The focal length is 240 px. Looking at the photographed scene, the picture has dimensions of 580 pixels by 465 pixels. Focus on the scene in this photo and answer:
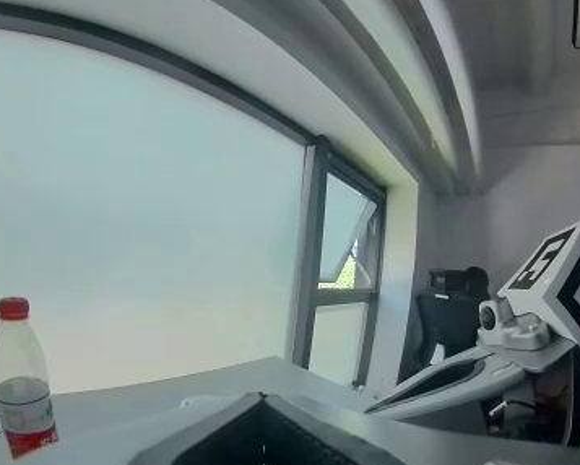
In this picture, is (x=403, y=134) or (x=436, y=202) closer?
(x=403, y=134)

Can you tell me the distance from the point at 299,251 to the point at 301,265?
7.9cm

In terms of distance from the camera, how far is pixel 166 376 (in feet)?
2.402

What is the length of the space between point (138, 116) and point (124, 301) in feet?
2.066

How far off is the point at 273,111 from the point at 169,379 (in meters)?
1.148

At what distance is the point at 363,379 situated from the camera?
180.3 cm

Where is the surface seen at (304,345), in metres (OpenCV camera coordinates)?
(0.085, 0.587, 1.191)

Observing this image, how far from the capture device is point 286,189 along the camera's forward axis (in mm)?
1276

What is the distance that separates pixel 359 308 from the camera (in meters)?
1.889

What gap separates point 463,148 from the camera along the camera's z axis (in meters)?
1.702

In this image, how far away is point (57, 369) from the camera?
1.528 ft

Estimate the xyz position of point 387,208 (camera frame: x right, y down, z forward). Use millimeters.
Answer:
(791, -204, 1969)

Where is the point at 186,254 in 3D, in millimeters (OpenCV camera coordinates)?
(-380, 73, 845)

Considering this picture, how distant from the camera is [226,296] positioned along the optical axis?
0.967 metres

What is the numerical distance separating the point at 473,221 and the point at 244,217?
2505mm

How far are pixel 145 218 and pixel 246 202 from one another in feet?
1.461

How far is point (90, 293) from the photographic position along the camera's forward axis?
22.95 inches

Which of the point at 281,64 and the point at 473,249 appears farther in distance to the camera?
the point at 473,249

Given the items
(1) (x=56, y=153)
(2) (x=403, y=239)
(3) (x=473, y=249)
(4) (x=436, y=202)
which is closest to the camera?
(1) (x=56, y=153)

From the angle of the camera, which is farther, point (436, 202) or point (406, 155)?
point (436, 202)

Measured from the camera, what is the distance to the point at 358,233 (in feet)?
6.630

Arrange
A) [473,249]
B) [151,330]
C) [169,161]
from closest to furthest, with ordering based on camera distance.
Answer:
[151,330], [169,161], [473,249]

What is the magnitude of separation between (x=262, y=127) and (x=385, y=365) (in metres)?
1.870
